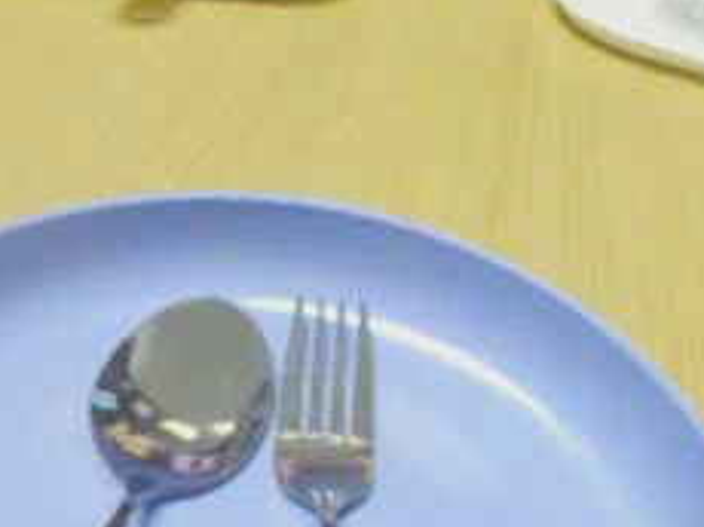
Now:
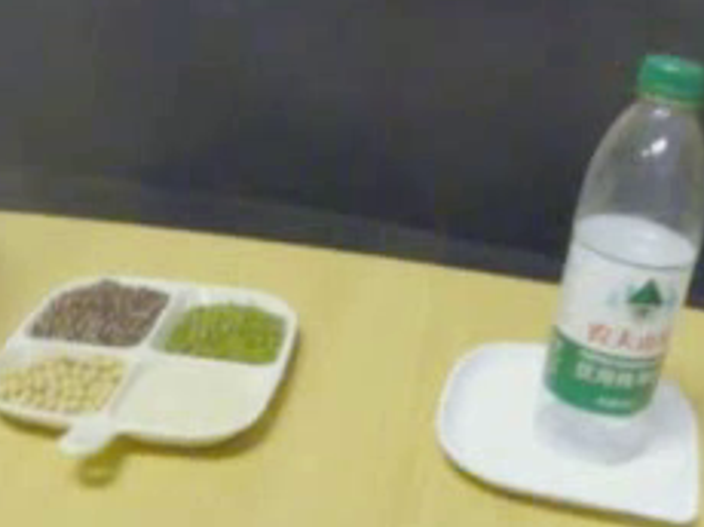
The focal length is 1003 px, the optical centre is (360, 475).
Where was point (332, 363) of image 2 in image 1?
out of view
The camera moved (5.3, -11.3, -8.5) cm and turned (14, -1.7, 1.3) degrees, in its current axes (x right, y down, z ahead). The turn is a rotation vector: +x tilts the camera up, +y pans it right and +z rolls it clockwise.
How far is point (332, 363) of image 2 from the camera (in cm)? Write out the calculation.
In image 1: out of view, so can't triangulate
Depth by eye ≈ 58.4 cm
